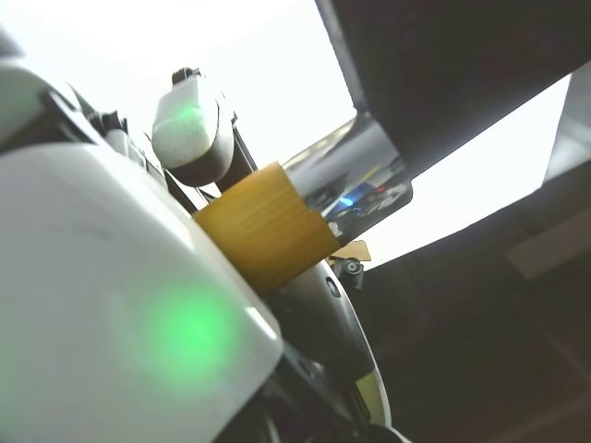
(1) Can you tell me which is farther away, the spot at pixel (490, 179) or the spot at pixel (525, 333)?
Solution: The spot at pixel (525, 333)
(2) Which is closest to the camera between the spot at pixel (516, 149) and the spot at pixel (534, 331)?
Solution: The spot at pixel (516, 149)
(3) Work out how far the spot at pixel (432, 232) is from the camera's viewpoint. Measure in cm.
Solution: 61.1 cm
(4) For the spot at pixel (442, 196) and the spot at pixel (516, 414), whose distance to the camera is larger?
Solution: The spot at pixel (516, 414)
